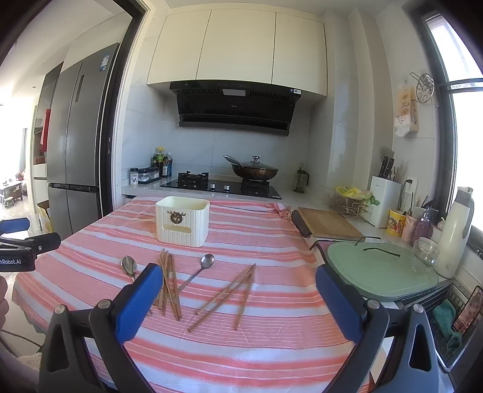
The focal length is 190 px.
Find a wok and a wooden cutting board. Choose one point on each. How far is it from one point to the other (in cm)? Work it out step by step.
Wok: at (252, 169), depth ~ 110.0 cm
Wooden cutting board: at (327, 224), depth ~ 65.2 cm
Gap in the image plane ~ 39.2 cm
Depth gap = 110.0 - 65.2 = 44.8 cm
Straight-line distance = sqrt(gap in the image plane**2 + depth gap**2) = sqrt(39.2**2 + 44.8**2) = 59.5 cm
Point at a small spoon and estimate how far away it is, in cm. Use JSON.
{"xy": [207, 259], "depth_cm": 47.5}
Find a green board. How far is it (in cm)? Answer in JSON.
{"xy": [381, 276], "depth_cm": 32.7}
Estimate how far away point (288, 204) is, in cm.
96.6
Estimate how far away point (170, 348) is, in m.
0.218
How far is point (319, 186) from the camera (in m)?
1.108
